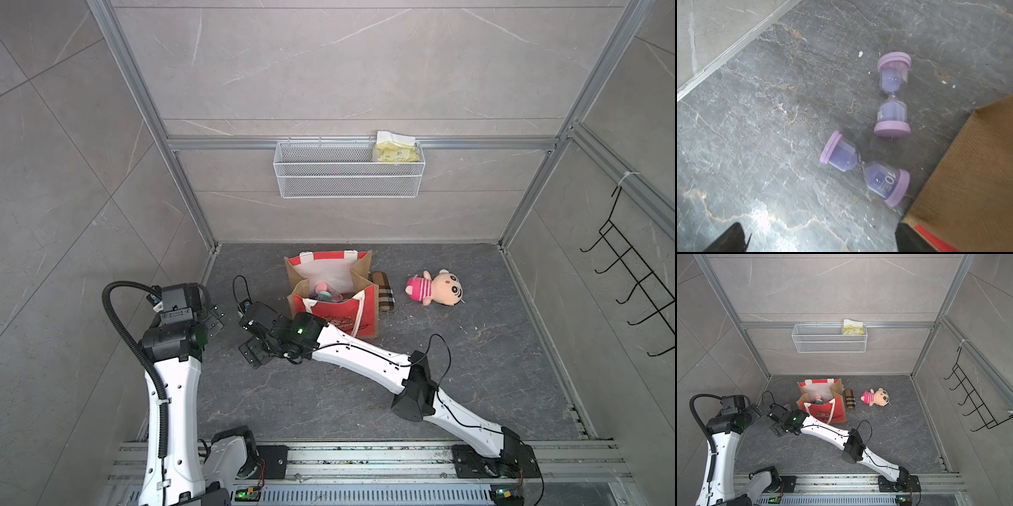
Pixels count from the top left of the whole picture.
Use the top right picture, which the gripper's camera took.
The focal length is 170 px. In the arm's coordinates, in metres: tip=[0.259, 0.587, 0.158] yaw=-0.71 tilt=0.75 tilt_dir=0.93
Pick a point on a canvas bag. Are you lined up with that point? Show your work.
Canvas bag: at (1011, 163)
Spot straight below the gripper: (831, 204)
Gap right in the picture ≈ 0.180 m
Gap up in the picture ≈ 0.042 m
Picture right, in the arm's axes = (cos(yaw), sin(yaw)) = (cos(-0.71), sin(-0.71)) = (0.758, -0.652)
Picture up, in the arm's axes = (-sin(yaw), cos(yaw)) = (0.652, 0.758)
Move = gap right × picture right + gap up × picture up = 0.180 × (0.758, -0.652) + 0.042 × (0.652, 0.758) = (0.164, -0.086) m
Target = tip + move = (0.259, 0.587) + (0.164, -0.086) = (0.423, 0.501) m
Length of the move = √(0.164² + (-0.086)²) = 0.185 m
Lined up (within 0.02 m)? 0.185 ≥ 0.02, so no
